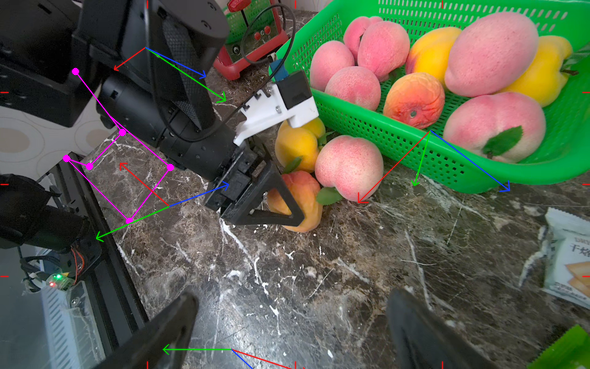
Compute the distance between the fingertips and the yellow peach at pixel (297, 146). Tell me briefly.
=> 20.6 cm away.
